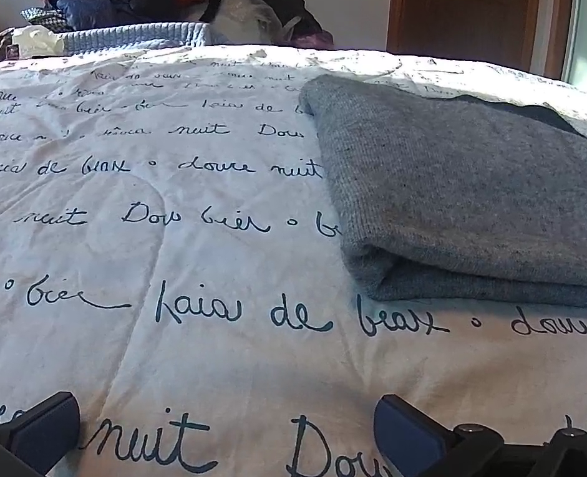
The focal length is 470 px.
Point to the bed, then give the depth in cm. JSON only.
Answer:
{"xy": [47, 258], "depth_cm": 20.1}

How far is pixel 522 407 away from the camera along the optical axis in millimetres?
144

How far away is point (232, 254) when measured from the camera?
0.21 metres

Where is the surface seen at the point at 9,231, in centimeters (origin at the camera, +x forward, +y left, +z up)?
(22.0, 15.3, 0.7)

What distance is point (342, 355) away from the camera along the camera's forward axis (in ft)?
0.53

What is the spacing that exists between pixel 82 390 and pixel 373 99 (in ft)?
0.76

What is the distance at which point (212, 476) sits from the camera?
116 mm

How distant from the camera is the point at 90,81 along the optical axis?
479 mm

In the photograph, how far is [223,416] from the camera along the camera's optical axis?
13.5 cm

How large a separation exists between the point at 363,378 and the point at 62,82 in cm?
53.1

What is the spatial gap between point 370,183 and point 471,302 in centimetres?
6.8

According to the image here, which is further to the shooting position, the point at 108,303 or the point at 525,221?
the point at 525,221

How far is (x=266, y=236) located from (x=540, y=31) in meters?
2.83

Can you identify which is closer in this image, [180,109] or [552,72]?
[180,109]

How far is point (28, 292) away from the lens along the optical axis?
0.583 feet

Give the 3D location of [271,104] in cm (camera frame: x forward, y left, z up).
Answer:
(41.4, 1.8, 12.3)

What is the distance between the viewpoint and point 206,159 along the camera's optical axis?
0.30 meters

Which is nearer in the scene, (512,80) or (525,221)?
(525,221)
